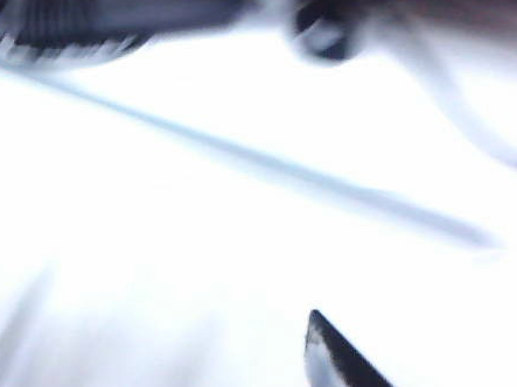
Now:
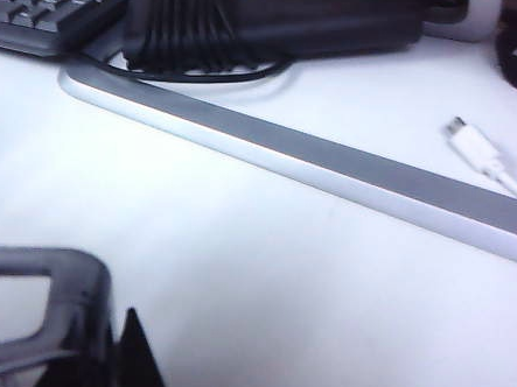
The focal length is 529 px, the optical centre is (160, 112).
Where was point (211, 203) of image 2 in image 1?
[73, 162]
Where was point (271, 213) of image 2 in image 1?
[115, 166]
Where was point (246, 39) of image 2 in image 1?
[106, 22]
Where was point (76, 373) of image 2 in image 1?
on the gripper
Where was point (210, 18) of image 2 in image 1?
[76, 6]
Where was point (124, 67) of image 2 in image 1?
[10, 49]
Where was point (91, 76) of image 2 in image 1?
out of view
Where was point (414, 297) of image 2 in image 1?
[201, 218]
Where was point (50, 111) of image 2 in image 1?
out of view
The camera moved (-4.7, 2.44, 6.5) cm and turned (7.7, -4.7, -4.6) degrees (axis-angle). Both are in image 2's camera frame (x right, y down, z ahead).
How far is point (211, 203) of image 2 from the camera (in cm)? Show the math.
Same point in image 1: (73, 162)
Lens distortion: small
With the camera's turn undone = (73, 162) rotated by (-7.7, 4.7, 4.6) degrees = (109, 229)
Shift in x = 109 − 211 = -102 px
Pixels from centre = 109 − 160 = -51 px
Depth = (focal length × move right − pixels from centre × move ahead) ÷ shift = (529 × (-4.7) − (-51) × 6.5) ÷ (-102) = (-2486.3 − (-331.5)) ÷ (-102) = -2154.8 ÷ (-102) = 21.1 cm
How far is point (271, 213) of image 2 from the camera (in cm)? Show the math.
Same point in image 1: (115, 166)
Lens distortion: small
With the camera's turn undone = (115, 166) rotated by (-7.7, 4.7, 4.6) degrees = (151, 237)
Shift in x = 151 − 271 = -120 px
Pixels from centre = 151 − 160 = -9 px
Depth = (focal length × move right − pixels from centre × move ahead) ÷ shift = (529 × (-4.7) − (-9) × 6.5) ÷ (-120) = (-2486.3 − (-58.5)) ÷ (-120) = -2427.8 ÷ (-120) = 20.2 cm
